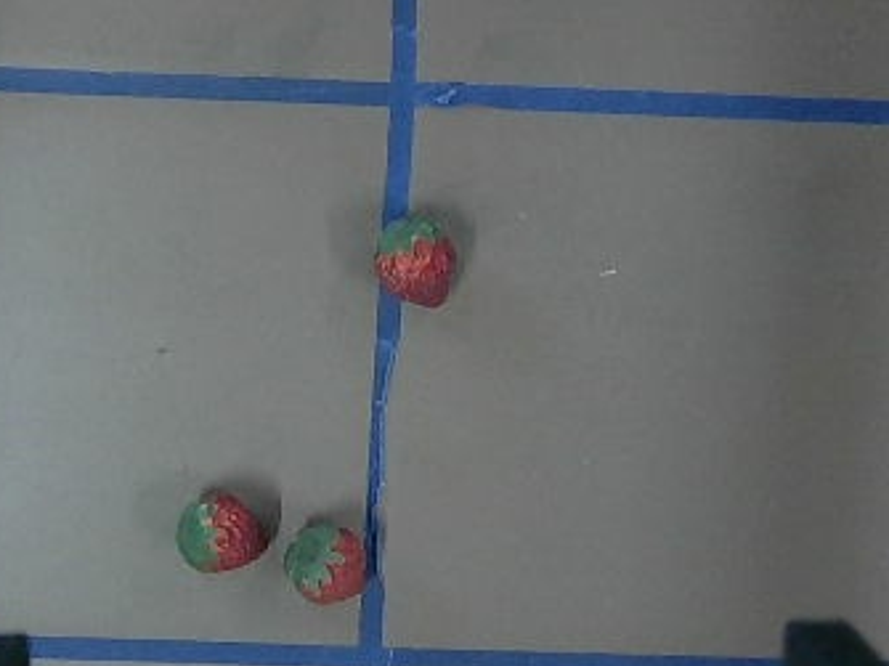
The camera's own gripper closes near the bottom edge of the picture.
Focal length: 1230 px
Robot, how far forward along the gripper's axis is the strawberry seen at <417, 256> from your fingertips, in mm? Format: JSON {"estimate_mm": 315}
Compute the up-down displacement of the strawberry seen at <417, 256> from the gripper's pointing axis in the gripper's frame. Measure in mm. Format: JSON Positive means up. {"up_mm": 9}
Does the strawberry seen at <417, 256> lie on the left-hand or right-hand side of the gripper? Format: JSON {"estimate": "right"}
